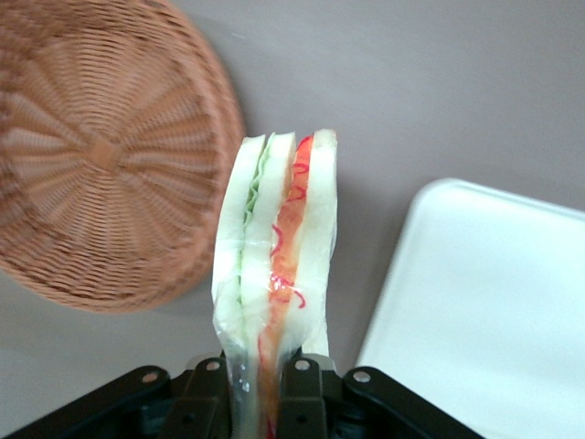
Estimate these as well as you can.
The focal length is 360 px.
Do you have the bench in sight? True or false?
false
please estimate depth for the sandwich
Somewhere near 13.9 centimeters.
